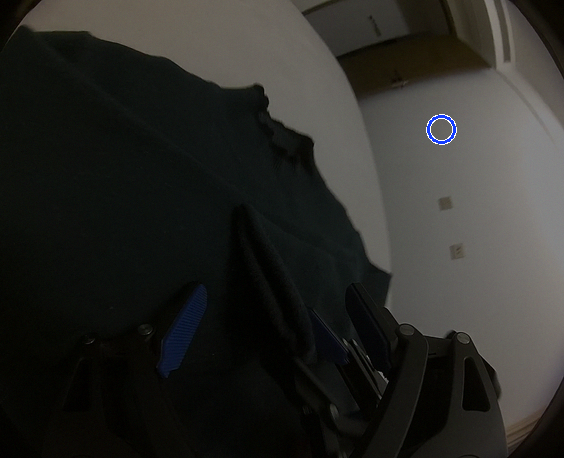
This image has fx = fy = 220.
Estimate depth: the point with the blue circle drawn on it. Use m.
about 1.33 m
